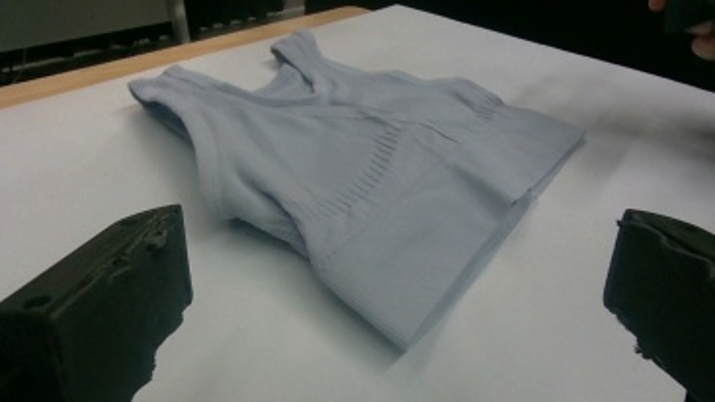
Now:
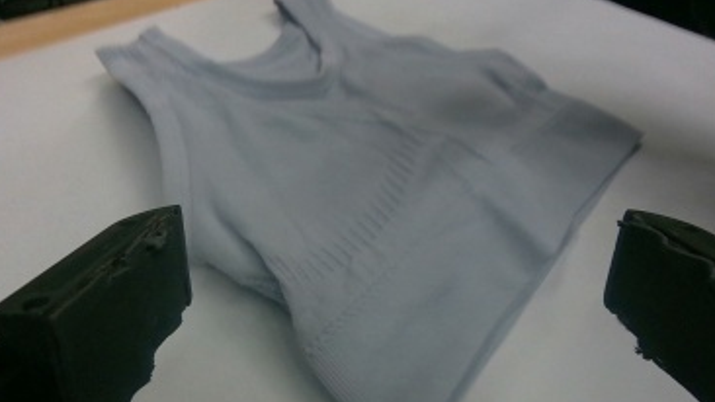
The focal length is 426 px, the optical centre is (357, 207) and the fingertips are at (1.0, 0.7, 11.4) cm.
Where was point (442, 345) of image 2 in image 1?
[429, 267]
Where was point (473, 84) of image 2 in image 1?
[441, 101]
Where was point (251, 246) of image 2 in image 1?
[269, 197]
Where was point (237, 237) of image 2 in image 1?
[258, 191]
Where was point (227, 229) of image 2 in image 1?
[250, 186]
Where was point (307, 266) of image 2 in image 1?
[316, 210]
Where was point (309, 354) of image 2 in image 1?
[322, 269]
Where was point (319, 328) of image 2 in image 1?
[329, 250]
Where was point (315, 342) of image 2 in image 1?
[326, 260]
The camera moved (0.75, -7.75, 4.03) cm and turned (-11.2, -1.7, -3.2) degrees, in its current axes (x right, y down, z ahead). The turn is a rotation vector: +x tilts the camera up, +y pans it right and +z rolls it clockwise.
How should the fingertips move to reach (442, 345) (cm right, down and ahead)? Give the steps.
Same point in image 1: (429, 267)
Lens distortion: small
Corrected for the turn = (429, 267) rotated by (11.2, 1.7, 3.2) degrees = (440, 188)
Disparity in y = 188 − 345 = -157 px
Pixels from centre = 188 − 207 = -19 px
Depth = (focal length × move down − pixels from centre × move ahead) ÷ disparity = (426 × (-7.75) − (-19) × 4.03) ÷ (-157) = (-3301.5 − (-76.57)) ÷ (-157) = -3224.93 ÷ (-157) = 20.5 cm
Right of the camera = (x − centre x) × depth ÷ focal length = (442 − 357) × 20.5 ÷ 426 = 4.1 cm
Down from the camera = (y − centre y) × depth ÷ focal length = (345 − 207) × 20.5 ÷ 426 = 6.6 cm
Offset = (right, down, depth) − fingertips = (4.1, 6.6, 20.5) − (1.0, 0.7, 11.4) = (3.1, 5.9, 9.1) cm
Between the fingers? no
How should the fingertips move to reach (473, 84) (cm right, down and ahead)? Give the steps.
Same point in image 1: (441, 101)
Lens distortion: small
Corrected for the turn = (441, 101) rotated by (11.2, 1.7, 3.2) degrees = (469, 12)
Disparity in y = 12 − 84 = -72 px
Pixels from centre = 12 − 207 = -195 px
Depth = (focal length × move down − pixels from centre × move ahead) ÷ disparity = (426 × (-7.75) − (-195) × 4.03) ÷ (-72) = (-3301.5 − (-785.85)) ÷ (-72) = -2515.65 ÷ (-72) = 34.9 cm
Right of the camera = (x − centre x) × depth ÷ focal length = (473 − 357) × 34.9 ÷ 426 = 9.5 cm
Down from the camera = (y − centre y) × depth ÷ focal length = (84 − 207) × 34.9 ÷ 426 = -10.1 cm
Offset = (right, down, depth) − fingertips = (9.5, -10.1, 34.9) − (1.0, 0.7, 11.4) = (8.5, -10.8, 23.5) cm
Between the fingers? no
